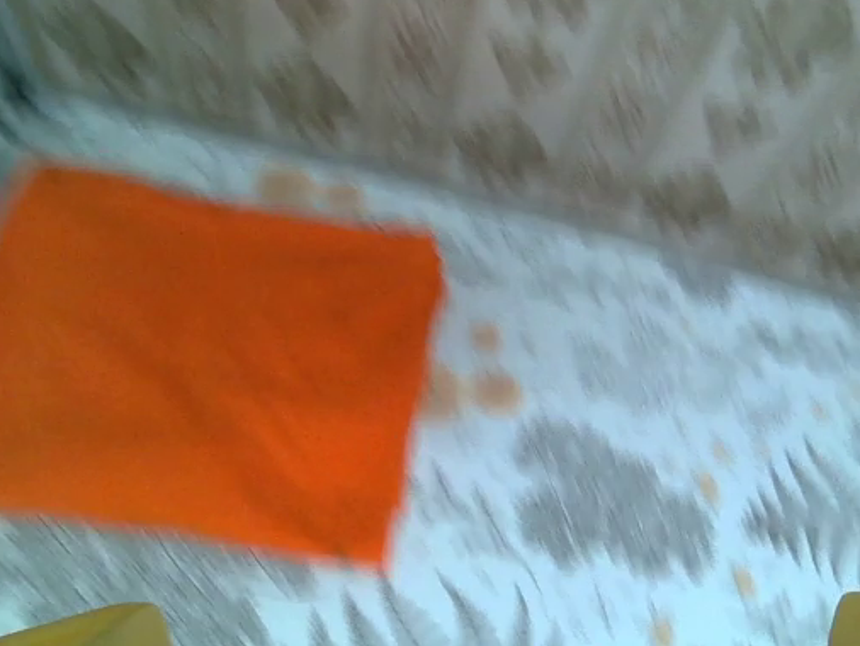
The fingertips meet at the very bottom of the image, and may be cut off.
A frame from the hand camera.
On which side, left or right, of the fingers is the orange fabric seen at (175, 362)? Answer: left
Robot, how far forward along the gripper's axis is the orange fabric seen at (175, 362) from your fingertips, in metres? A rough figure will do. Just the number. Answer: 0.25
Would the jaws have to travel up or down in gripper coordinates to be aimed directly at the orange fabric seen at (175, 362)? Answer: down
